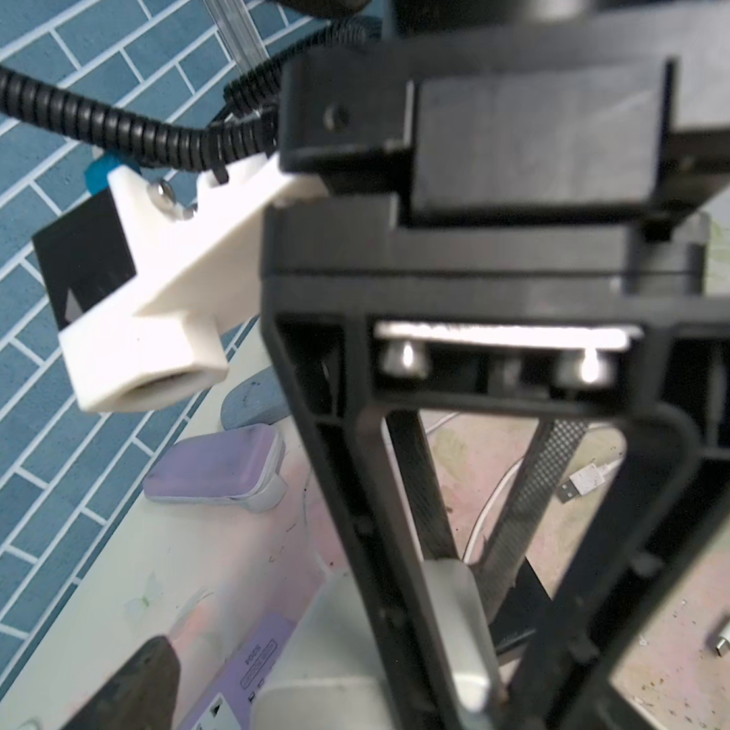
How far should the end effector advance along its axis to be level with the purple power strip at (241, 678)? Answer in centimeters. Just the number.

12.6

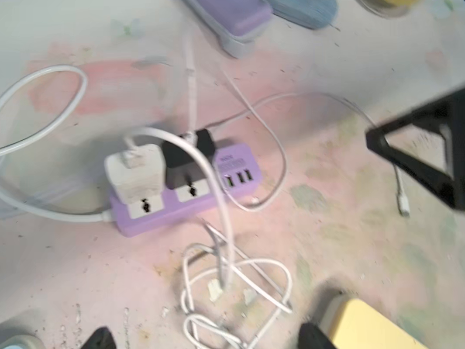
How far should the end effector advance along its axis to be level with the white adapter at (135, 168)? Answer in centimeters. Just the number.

15.5

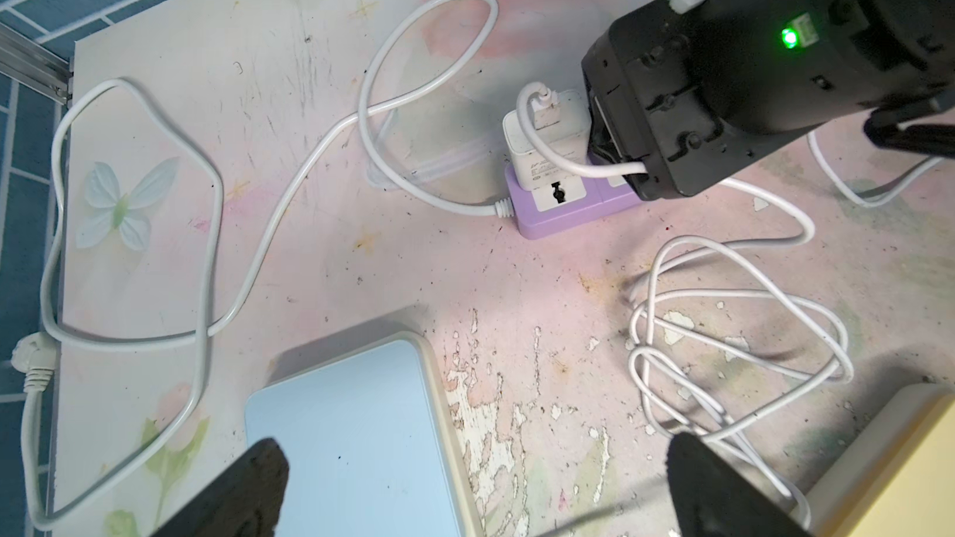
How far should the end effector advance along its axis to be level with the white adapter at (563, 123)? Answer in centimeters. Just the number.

14.8

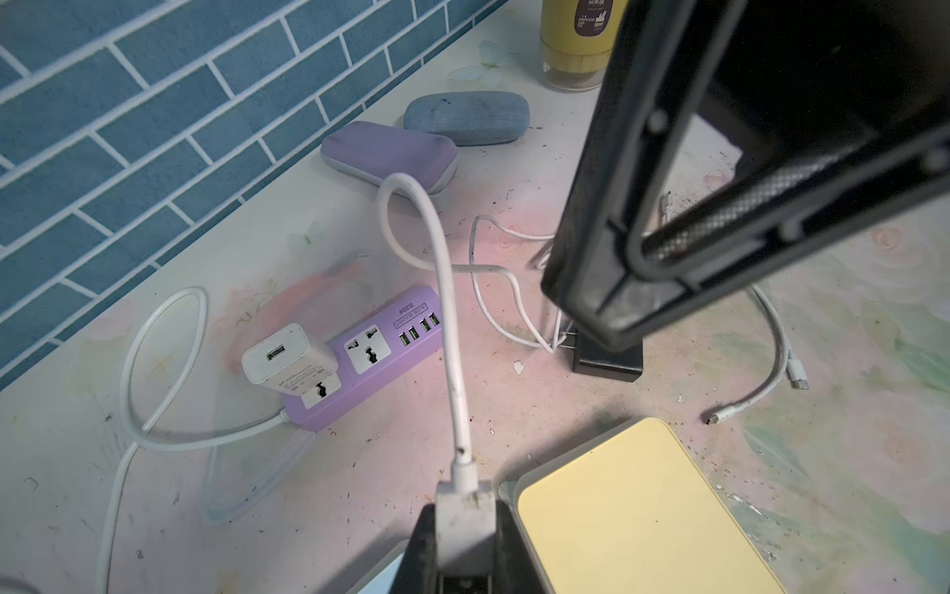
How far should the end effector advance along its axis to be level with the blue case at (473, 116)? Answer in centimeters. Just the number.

40.0

